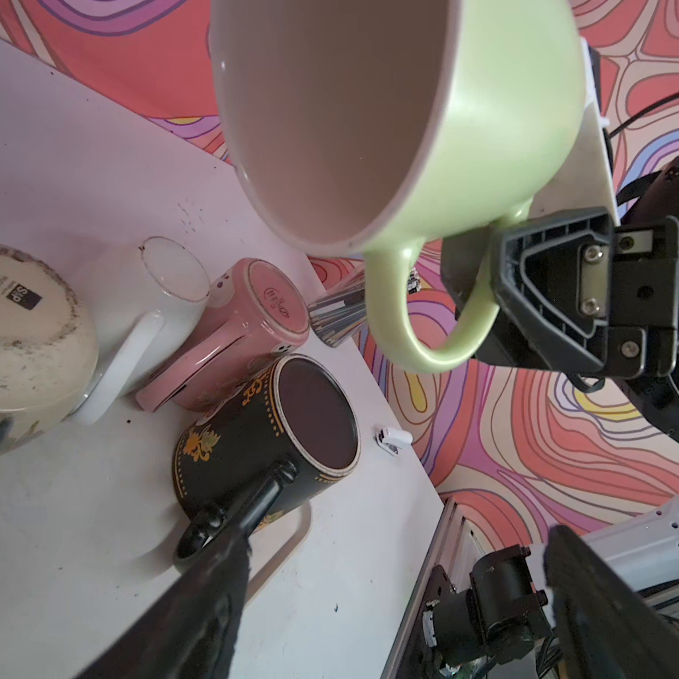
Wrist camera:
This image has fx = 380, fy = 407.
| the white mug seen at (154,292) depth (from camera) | 243 mm. |
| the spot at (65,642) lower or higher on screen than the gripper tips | Lower. |
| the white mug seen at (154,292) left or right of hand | Left. |
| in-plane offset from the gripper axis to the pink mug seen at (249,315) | Left 112 mm, down 36 mm. |
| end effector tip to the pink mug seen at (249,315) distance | 243 mm. |
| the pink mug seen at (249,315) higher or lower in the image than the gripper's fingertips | Higher. |
